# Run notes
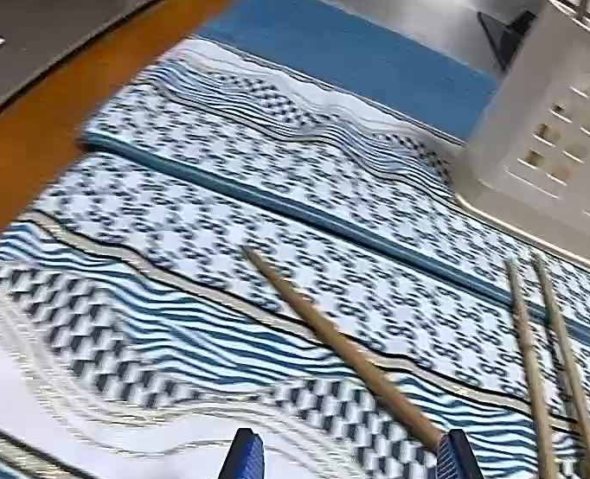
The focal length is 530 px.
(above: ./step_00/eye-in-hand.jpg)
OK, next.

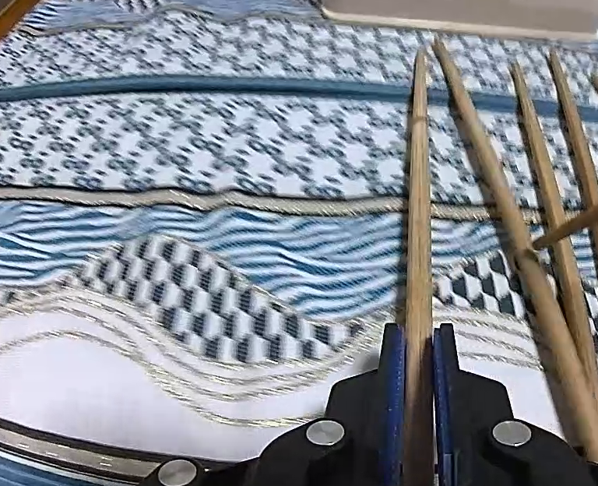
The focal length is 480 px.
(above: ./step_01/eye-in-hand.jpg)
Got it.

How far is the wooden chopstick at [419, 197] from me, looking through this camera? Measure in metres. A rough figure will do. about 0.17 meters
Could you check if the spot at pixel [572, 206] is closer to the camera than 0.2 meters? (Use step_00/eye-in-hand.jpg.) no
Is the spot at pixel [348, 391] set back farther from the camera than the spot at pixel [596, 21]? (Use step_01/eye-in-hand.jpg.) no
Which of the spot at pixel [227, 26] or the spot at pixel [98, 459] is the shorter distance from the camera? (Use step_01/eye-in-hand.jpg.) the spot at pixel [98, 459]
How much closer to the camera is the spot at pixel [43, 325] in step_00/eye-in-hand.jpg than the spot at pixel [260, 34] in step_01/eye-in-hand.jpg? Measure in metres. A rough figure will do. 0.06 meters
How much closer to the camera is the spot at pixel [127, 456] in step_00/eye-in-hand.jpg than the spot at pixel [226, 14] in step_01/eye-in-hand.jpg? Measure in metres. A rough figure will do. 0.10 meters
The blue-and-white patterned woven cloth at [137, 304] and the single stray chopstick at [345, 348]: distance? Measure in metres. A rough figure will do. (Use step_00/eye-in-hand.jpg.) about 0.09 meters
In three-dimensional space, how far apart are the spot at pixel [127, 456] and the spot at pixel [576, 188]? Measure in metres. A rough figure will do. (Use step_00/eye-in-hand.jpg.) about 0.30 meters
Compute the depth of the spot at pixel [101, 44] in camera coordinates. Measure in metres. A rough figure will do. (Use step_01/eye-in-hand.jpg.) about 0.25 meters
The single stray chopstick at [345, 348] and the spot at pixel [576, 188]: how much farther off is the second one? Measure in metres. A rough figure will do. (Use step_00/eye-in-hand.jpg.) about 0.09 meters
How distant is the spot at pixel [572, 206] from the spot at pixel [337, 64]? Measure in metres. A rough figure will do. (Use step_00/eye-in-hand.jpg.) about 0.23 meters
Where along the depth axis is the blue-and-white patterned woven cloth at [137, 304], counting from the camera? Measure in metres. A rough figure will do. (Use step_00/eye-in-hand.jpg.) about 0.21 meters
